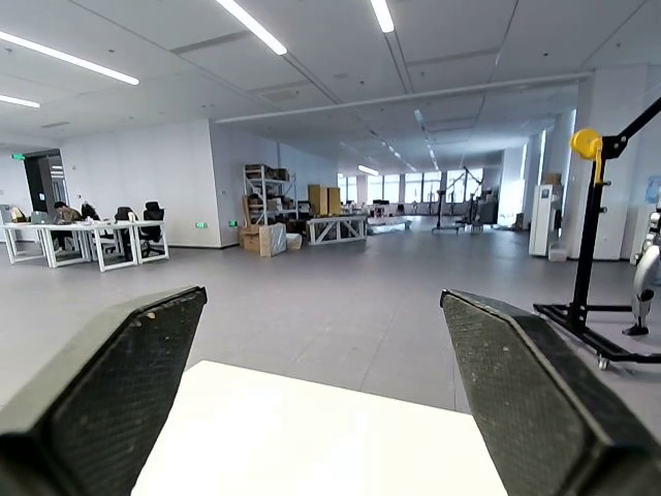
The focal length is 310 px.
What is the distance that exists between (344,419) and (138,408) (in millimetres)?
394

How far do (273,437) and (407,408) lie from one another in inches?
7.36

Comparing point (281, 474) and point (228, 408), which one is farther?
point (228, 408)

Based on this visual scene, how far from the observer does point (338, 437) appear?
38.9 centimetres

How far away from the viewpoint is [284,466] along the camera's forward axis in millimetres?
350

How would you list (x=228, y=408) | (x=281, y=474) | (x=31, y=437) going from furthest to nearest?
(x=228, y=408) → (x=281, y=474) → (x=31, y=437)

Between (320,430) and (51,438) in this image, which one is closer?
(51,438)

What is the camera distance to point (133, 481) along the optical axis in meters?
0.071

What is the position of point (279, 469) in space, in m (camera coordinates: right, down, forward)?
(-0.056, 0.219, 0.346)

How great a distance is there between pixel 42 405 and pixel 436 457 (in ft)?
1.311

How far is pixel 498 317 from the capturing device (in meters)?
0.073

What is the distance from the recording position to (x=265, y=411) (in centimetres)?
43.7

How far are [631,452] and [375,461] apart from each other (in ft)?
1.183

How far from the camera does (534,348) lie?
0.062 meters

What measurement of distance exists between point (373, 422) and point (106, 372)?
41.1 centimetres

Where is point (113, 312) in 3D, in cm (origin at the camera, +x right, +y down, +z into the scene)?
(-4.9, 1.0, 7.1)

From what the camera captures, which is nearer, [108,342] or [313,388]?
[108,342]

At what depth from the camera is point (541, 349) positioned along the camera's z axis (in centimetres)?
6.2

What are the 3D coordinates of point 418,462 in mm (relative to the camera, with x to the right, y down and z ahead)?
(99, 215, 352)

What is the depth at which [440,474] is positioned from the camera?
33.6 cm

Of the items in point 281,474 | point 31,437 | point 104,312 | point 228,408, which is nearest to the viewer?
point 31,437

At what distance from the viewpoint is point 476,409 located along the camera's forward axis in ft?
0.273
